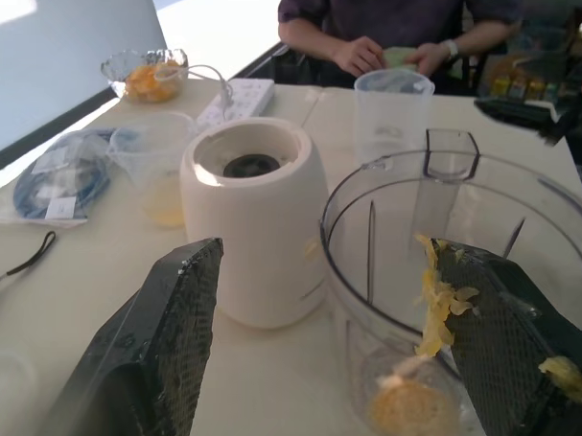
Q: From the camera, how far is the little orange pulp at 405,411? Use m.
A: 0.266 meters.
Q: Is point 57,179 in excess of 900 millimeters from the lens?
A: No.
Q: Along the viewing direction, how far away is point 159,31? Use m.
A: 1.003 meters.
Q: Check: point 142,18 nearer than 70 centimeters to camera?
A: No.
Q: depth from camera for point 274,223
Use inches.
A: 10.8 inches.
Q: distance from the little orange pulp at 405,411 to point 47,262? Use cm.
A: 40.5 centimeters.
